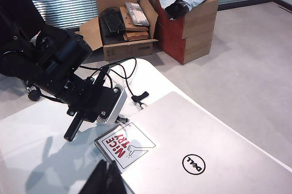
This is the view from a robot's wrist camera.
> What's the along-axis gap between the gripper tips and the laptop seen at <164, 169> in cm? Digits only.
20.7
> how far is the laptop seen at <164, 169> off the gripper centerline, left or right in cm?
6.3 to the right
